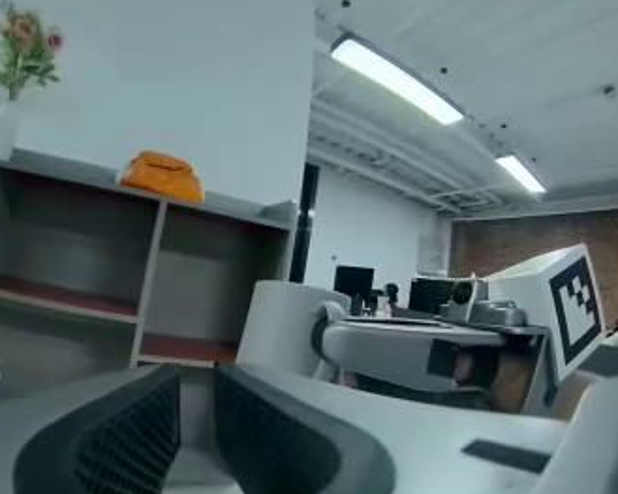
The point at x=47, y=29 and the point at x=224, y=12: which of them is farther from the lens?
A. the point at x=224, y=12 B. the point at x=47, y=29
A.
Distance from camera: which is greater, the point at x=361, y=295 or the point at x=325, y=254?
A. the point at x=325, y=254 B. the point at x=361, y=295
A.
Looking at this photo, is the point at x=263, y=220 or the point at x=260, y=312 farther from where the picture was taken?
A. the point at x=263, y=220 B. the point at x=260, y=312
A.
The point at x=183, y=346 is how far from the camera?
A. 13.2 inches B. 20.1 inches C. 30.7 inches D. 8.6 inches
B.
